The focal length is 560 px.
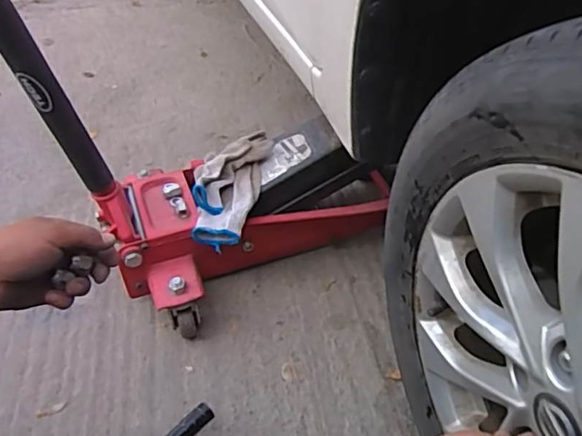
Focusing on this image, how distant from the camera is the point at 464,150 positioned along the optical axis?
48.0 cm

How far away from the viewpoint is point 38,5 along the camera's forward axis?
1.826 m

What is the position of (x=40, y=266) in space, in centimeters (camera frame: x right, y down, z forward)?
(-23.0, 4.5, 51.4)

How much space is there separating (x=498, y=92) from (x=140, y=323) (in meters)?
0.703

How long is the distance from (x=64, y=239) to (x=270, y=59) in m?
1.115

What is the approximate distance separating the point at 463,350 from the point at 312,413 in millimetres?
305

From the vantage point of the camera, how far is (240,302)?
0.956 meters

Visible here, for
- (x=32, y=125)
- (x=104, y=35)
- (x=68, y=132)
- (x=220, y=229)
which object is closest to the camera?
(x=68, y=132)

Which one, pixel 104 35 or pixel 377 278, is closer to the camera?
pixel 377 278

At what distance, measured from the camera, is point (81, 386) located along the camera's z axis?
33.26 inches

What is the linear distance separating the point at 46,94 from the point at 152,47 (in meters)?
0.914

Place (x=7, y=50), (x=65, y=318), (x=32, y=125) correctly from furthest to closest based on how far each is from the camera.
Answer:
1. (x=32, y=125)
2. (x=65, y=318)
3. (x=7, y=50)

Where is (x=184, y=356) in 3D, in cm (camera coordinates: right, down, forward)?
(-16.8, 21.9, 88.2)

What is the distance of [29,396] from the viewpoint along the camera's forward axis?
2.743ft

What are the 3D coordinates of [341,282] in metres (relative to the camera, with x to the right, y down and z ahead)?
(0.090, 0.114, 0.986)

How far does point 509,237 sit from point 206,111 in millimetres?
981

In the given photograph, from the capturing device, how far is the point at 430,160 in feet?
1.739

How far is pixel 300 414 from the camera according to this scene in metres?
0.815

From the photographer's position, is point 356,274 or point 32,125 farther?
point 32,125

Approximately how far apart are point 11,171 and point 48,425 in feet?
2.030

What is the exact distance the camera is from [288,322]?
928mm

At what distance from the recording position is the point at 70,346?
0.893 metres

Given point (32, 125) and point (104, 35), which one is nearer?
point (32, 125)
